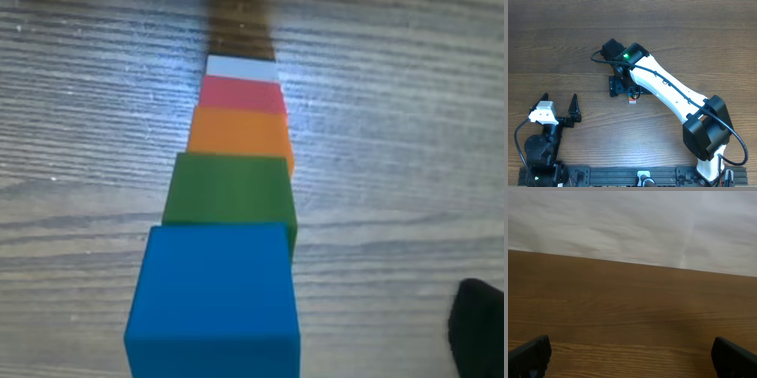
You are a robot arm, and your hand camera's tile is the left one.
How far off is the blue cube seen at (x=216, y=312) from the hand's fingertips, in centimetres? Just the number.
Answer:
2.0
